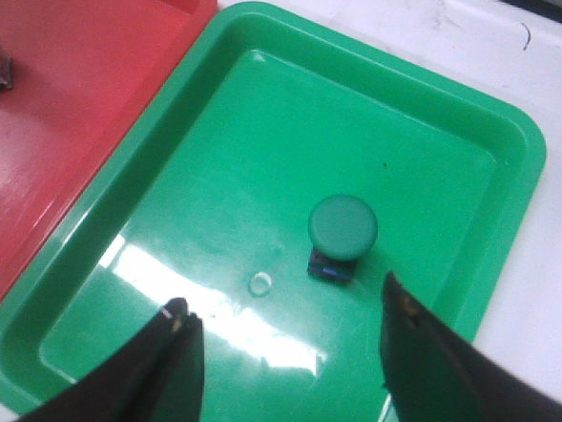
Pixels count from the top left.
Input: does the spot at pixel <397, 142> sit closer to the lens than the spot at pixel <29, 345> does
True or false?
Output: false
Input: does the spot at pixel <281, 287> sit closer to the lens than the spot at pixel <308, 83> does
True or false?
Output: true
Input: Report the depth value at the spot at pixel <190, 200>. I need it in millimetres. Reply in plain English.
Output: Roughly 339 mm.
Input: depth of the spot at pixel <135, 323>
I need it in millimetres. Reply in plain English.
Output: The depth is 311 mm.
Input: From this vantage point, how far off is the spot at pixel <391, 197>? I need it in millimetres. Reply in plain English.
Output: Depth: 339 mm.
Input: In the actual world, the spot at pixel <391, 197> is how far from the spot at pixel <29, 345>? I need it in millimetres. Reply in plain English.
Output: The distance is about 259 mm.
